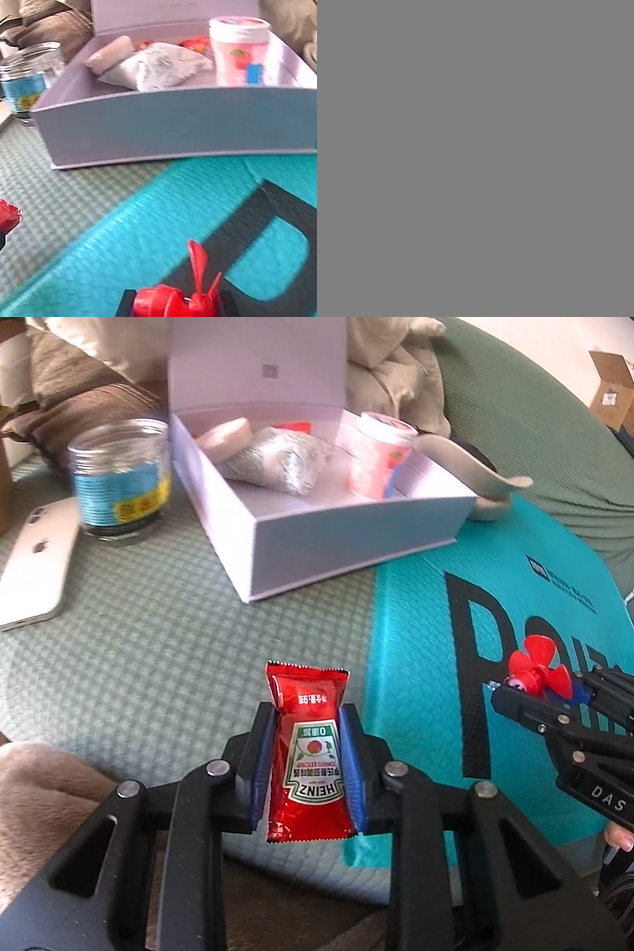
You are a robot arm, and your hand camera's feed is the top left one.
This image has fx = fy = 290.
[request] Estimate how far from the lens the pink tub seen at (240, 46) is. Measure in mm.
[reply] 230
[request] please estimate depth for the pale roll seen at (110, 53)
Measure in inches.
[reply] 11.9
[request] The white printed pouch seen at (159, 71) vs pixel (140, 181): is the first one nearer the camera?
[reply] no
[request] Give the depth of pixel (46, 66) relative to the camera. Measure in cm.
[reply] 29.0
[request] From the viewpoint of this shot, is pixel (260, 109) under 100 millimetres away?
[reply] no
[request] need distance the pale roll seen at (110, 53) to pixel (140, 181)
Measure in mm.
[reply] 166
